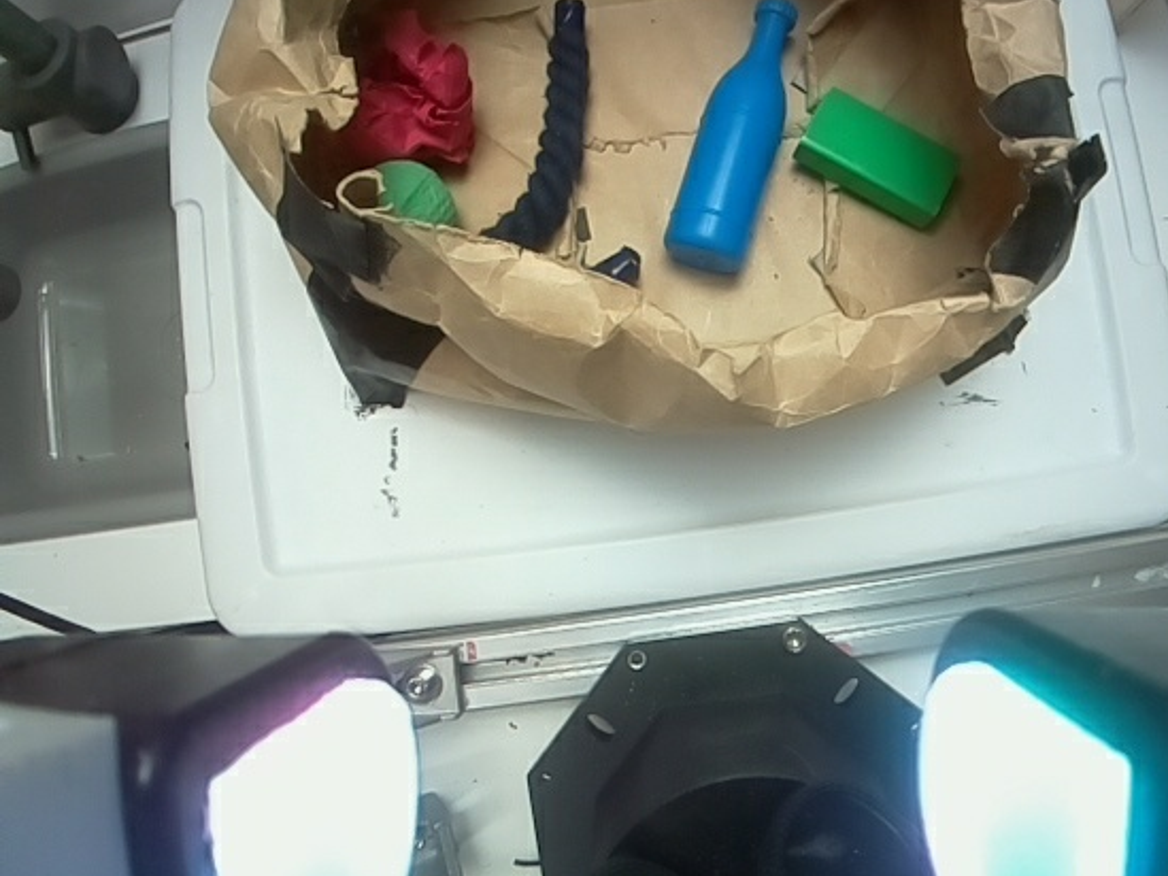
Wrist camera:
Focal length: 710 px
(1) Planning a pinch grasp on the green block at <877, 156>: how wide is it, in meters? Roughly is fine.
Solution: 0.03 m.
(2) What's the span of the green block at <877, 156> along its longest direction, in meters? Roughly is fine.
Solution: 0.06 m.
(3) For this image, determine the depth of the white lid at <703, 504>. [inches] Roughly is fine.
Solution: 11 in.
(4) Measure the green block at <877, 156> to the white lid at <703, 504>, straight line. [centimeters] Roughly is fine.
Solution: 15 cm.
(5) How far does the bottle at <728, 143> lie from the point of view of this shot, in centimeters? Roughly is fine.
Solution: 27 cm.
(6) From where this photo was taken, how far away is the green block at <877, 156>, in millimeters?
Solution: 271 mm.
